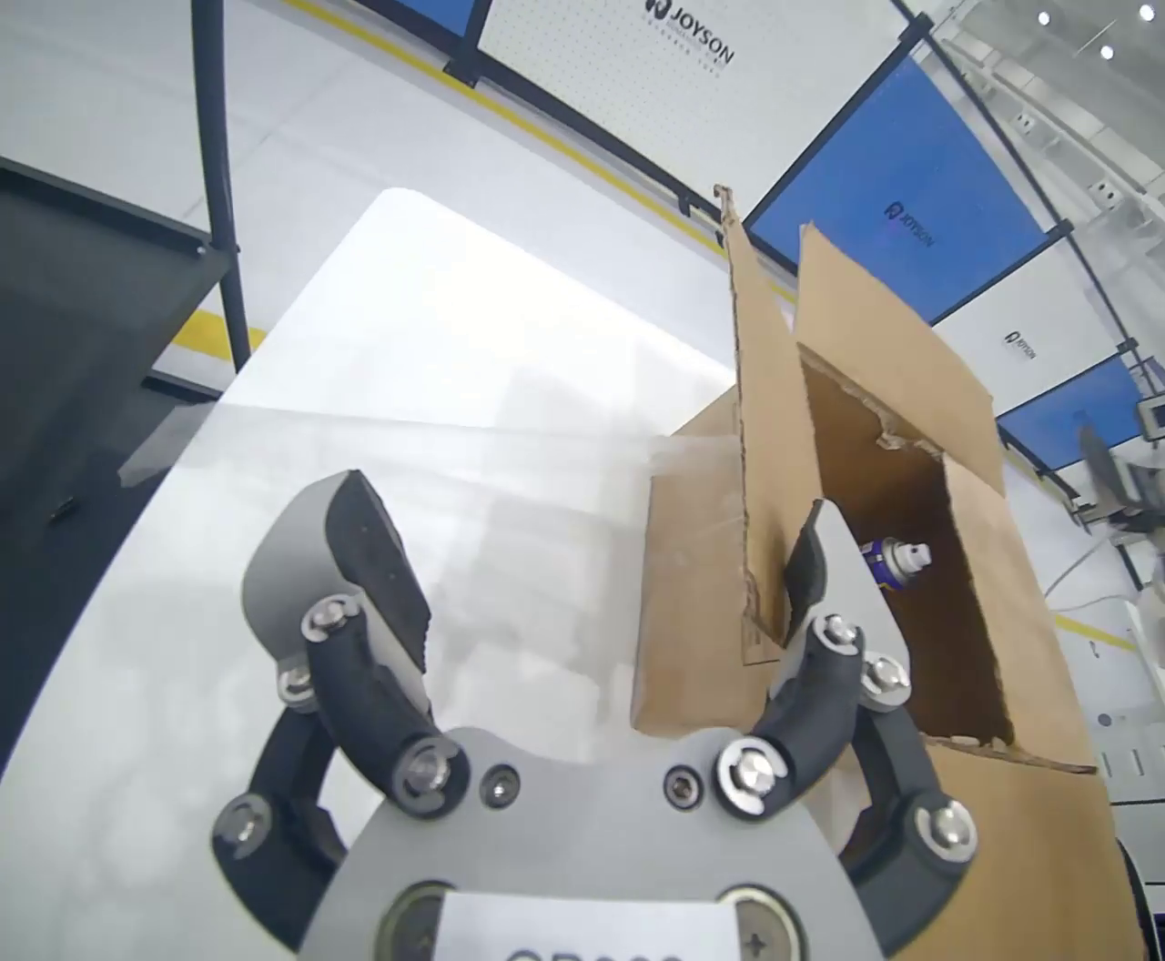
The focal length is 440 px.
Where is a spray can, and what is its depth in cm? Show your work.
Pixel: (886, 561)
Endpoints: (888, 538), (910, 579)
Apparent size = √((910 − 888)² + (579 − 538)²) = 47 px
Actual size ≈ 3.6 cm
Distance = focal length × actual size ÷ apparent size = 440 × 3.6 ÷ 47 = 33.7 cm
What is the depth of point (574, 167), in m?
1.89
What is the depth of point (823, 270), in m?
0.33
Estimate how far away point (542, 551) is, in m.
0.32
